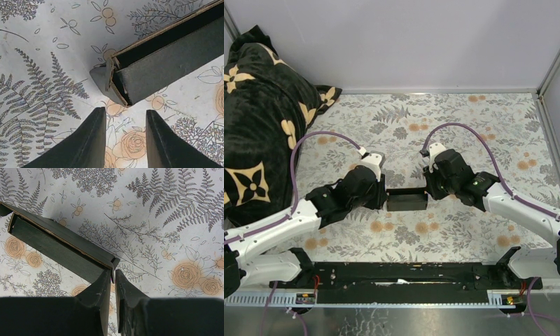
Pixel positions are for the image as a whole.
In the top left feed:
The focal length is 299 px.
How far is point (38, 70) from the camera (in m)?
0.25
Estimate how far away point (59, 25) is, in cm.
24.9
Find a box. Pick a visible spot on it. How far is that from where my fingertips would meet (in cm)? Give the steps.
Where the fingertips would meet: at (127, 115), depth ≈ 14.9 cm
Box: at (193, 46), depth ≈ 19.1 cm
Forward = object depth − fingertip depth = 19.1 − 14.9 = 4.2 cm
Right of the fingertips ≈ 4.2 cm
Down from the fingertips ≈ -3.8 cm
Straight-line distance = √(forward² + right² + down²) = √(4.2² + 4.2² + (-3.8)²) = 7.1 cm
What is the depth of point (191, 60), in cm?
19.2
